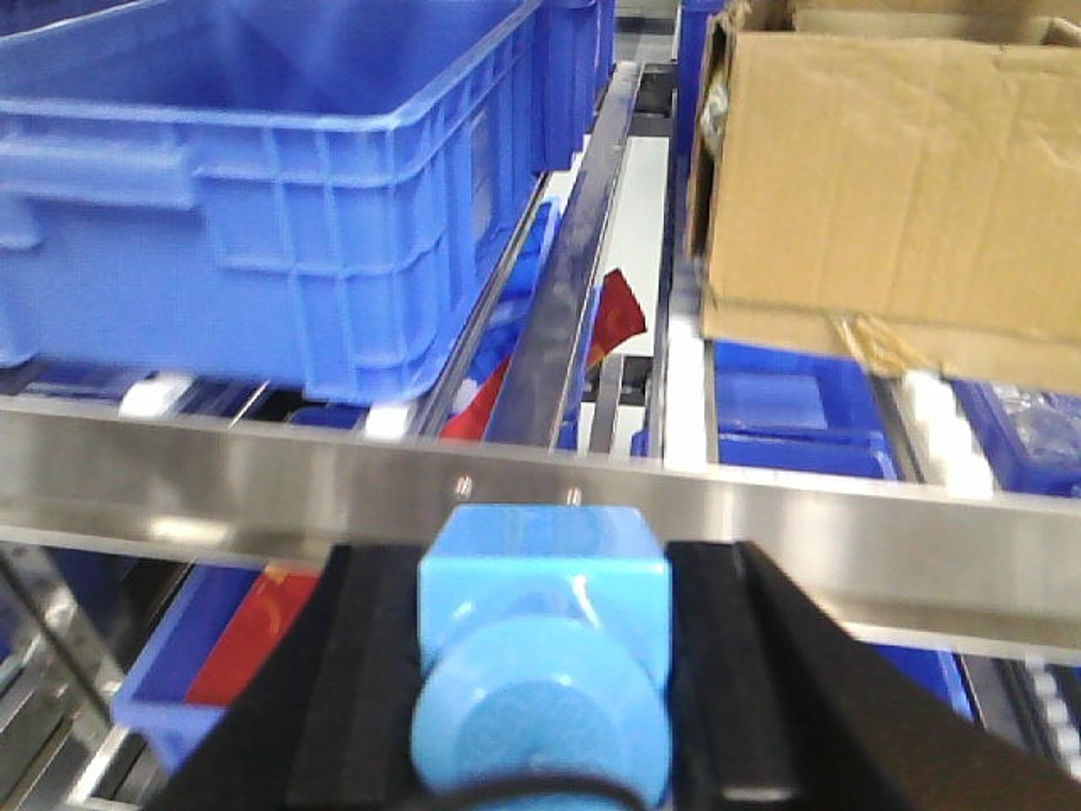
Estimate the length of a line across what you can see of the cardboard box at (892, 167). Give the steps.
Actual size ≈ 19.3 cm
Opposite edges: (879, 373), (901, 39)
Size in the image = √((901 - 879)² + (373 - 39)²) = 335 px
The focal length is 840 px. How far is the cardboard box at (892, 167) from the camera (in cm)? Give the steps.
Distance from the camera = focal length · actual size / size in the image = 840 · 19.3 / 335 = 48.4 cm
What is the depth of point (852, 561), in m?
0.414
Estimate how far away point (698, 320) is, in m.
0.588
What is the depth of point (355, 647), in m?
0.093
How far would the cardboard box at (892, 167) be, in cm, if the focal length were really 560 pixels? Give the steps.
Distance from the camera = focal length · actual size / size in the image = 560 · 19.3 / 335 = 32.3 cm
